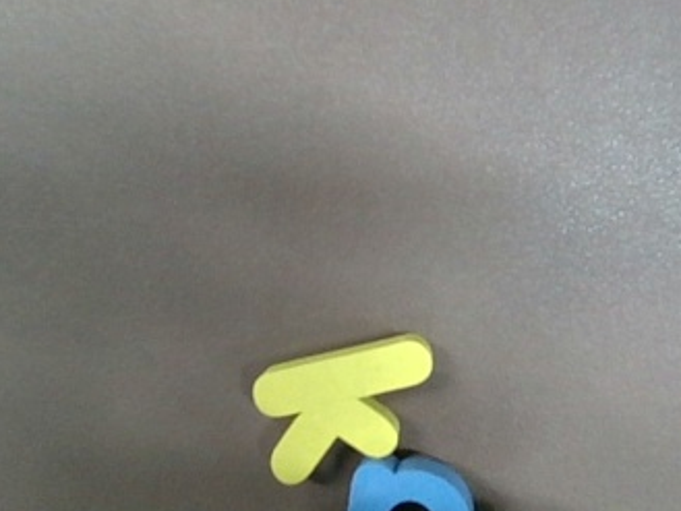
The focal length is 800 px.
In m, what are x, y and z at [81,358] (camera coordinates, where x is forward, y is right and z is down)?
(0.161, -0.049, 0.020)

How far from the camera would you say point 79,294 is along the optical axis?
16.0 centimetres

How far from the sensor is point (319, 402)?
150 mm

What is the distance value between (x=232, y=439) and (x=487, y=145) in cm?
7.5

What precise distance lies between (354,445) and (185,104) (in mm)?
71

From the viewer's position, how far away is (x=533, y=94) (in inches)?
5.85

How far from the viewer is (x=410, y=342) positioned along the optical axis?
14.8cm

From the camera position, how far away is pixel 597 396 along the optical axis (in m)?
0.153

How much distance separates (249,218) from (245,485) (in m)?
0.052

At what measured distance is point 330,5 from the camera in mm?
151

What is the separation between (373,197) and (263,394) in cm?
4.2

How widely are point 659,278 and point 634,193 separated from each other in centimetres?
1.7

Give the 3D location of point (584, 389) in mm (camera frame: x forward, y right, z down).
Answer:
(153, 48, 27)

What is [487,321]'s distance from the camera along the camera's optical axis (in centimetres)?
15.3

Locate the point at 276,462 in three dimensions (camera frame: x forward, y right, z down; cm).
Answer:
(15.3, -1.2, 3.9)

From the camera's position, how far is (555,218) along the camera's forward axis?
0.150m

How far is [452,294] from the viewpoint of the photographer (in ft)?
0.504

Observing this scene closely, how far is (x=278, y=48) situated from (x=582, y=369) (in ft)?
0.277
